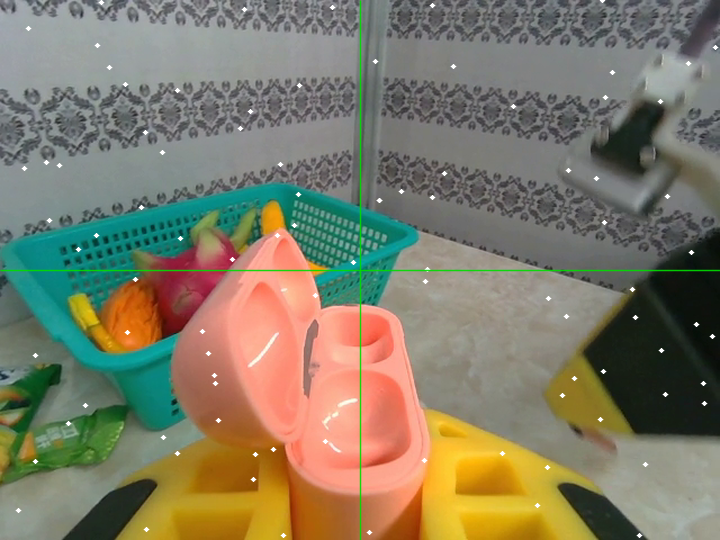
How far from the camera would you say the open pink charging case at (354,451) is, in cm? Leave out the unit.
6.6

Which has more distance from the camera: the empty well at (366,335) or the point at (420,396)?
point at (420,396)

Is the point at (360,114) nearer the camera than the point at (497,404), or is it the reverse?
point at (497,404)

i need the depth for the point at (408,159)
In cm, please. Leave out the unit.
84.2

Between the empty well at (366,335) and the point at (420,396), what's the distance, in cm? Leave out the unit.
33.0

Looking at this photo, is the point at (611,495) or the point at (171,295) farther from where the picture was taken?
point at (171,295)

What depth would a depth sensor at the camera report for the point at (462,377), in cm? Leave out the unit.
43.9

